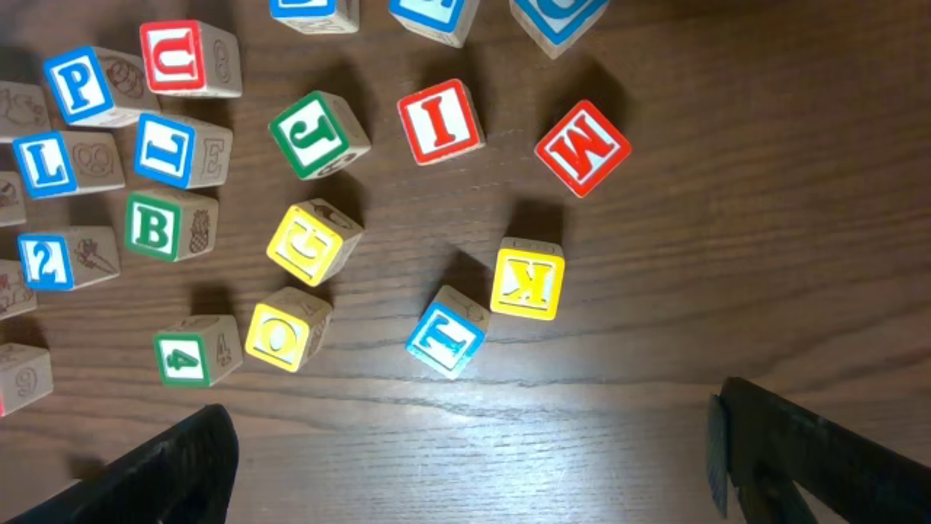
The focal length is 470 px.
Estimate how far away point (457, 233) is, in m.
0.244
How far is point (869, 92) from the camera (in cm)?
20.4
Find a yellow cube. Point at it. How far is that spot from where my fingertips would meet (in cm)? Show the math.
Where the fingertips would meet: at (459, 433), depth ≈ 9.5 cm
Yellow cube: at (317, 235), depth ≈ 22.3 cm
Forward = object depth − fingertip depth = 22.3 − 9.5 = 12.8 cm
Right of the fingertips ≈ -6.7 cm
Down from the fingertips ≈ -4.6 cm
Distance = √(forward² + right² + down²) = √(12.8² + (-6.7)² + (-4.6)²) = 15.2 cm
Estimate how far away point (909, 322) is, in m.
0.222
